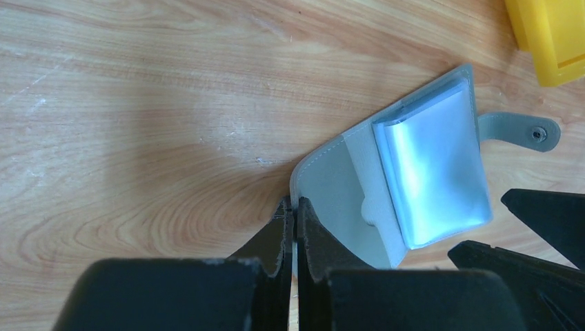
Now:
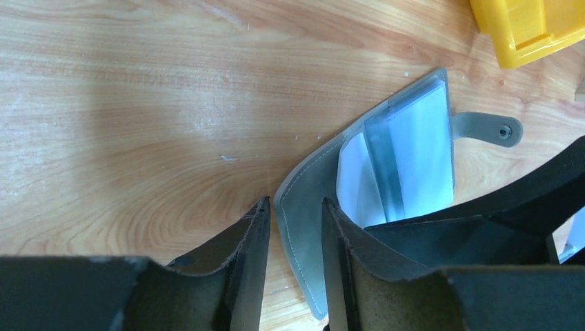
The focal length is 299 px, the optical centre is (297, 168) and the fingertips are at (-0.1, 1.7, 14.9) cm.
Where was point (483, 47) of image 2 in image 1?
[523, 64]
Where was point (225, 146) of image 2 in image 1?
[262, 149]
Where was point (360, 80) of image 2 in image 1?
[394, 92]
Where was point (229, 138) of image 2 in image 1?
[266, 142]
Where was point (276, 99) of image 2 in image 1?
[313, 107]
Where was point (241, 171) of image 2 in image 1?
[275, 174]
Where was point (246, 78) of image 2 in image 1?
[286, 87]
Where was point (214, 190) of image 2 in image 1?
[249, 191]
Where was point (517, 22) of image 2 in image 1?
[560, 39]
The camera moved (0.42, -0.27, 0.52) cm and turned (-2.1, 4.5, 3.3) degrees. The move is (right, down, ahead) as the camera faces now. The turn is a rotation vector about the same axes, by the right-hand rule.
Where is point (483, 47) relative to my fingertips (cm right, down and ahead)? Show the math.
Same point in image 1: (523, 64)
Lens distortion: small
With the camera's turn undone = (523, 64) rotated by (2.1, -4.5, -3.3) degrees = (485, 46)
Disparity in x = 485 - 483 = 2 px, too small to triangulate
Depth by eye ≈ 23.0 cm
Right of the camera ≈ 14.5 cm
Down from the camera ≈ -9.5 cm
Offset = (right, down, depth) - fingertips = (14.5, -9.5, 23.0) - (-0.1, 1.7, 14.9) = (14.6, -11.2, 8.1) cm
Would closing now pinch that exact spot? no
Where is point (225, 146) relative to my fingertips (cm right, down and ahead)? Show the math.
Same point in image 1: (262, 149)
Lens distortion: small
With the camera's turn undone = (262, 149) rotated by (2.1, -4.5, -3.3) degrees = (236, 140)
Disparity in x = 236 - 225 = 11 px
Pixels from centre = 236 - 297 = -61 px
Depth = (focal length * move right - pixels from centre * move ahead) / disparity = (299 * 0.42 - (-61) * 0.52) / 11 = (125.58 - (-31.72)) / 11 = 157.3 / 11 = 14.3 cm
Right of the camera = (x - centre x) * depth / focal length = (225 - 297) * 14.3 / 299 = -3.4 cm
Down from the camera = (y - centre y) * depth / focal length = (146 - 168) * 14.3 / 299 = -1.1 cm
Offset = (right, down, depth) - fingertips = (-3.4, -1.1, 14.3) - (-0.1, 1.7, 14.9) = (-3.3, -2.8, -0.6) cm
Would closing now pinch that exact spot? no
